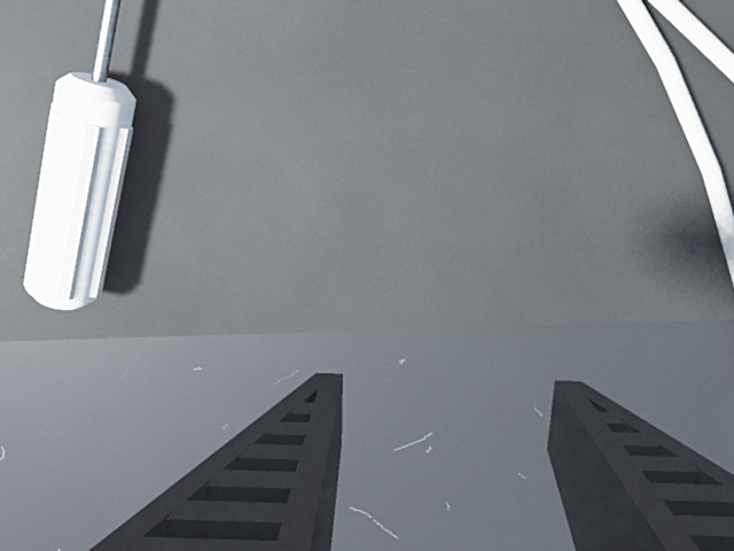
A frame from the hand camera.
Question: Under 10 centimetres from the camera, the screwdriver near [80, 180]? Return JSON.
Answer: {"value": false}

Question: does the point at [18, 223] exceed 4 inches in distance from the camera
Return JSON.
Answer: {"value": true}

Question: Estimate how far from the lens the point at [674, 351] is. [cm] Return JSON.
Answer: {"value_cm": 23.9}

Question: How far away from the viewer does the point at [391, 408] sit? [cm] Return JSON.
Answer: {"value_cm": 25.2}

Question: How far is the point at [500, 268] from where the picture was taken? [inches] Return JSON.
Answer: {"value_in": 9.1}

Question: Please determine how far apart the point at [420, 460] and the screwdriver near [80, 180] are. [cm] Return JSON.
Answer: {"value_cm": 14.1}

